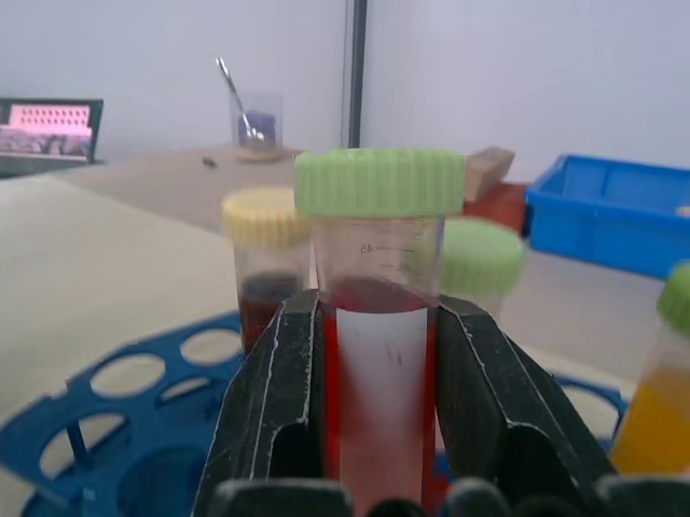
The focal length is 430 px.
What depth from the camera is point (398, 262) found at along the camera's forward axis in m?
0.073

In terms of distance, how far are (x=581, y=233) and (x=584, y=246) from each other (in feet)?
0.042

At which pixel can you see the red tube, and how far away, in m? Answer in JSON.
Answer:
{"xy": [380, 324], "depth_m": 0.077}

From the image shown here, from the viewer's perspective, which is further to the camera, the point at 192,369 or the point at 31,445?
the point at 192,369

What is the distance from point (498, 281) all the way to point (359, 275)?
6.2 cm

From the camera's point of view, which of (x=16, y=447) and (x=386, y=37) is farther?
(x=386, y=37)

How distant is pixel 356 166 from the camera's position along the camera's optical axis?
0.069m

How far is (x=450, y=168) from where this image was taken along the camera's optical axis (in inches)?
2.80

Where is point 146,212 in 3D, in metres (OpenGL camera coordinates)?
(-0.218, 0.052, -0.480)

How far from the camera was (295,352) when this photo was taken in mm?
67

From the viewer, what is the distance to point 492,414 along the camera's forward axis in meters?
0.059

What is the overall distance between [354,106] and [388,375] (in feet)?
3.007

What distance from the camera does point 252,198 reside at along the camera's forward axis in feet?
0.516

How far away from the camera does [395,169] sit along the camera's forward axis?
2.67 inches

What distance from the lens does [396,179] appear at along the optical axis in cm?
6.8

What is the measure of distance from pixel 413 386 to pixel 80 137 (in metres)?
1.099

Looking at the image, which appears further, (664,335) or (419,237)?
(664,335)

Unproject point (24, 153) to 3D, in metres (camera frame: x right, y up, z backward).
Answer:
(-0.728, 0.244, -0.974)
